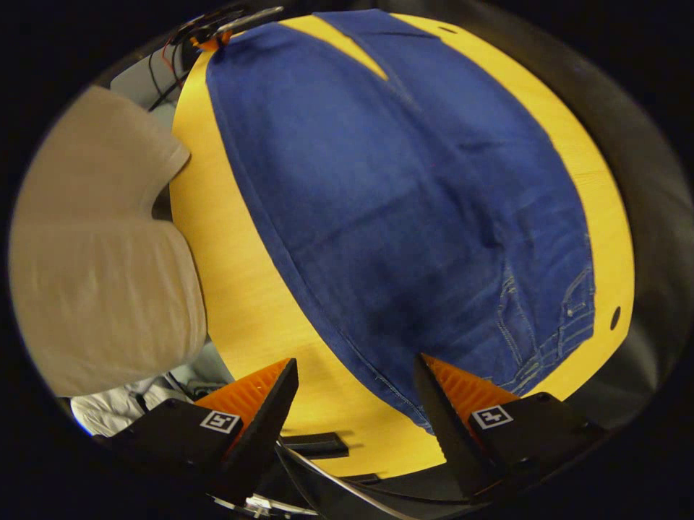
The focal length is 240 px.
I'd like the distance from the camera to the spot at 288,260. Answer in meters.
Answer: It's about 0.172 meters away.
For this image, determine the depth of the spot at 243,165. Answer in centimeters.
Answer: The camera is 17.3 centimeters from the spot at 243,165.
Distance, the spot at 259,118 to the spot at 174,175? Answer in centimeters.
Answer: Best guess: 10.8 centimeters.
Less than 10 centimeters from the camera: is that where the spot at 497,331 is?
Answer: no
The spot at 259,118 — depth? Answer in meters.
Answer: That's 0.171 meters.
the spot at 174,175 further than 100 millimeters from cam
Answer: yes
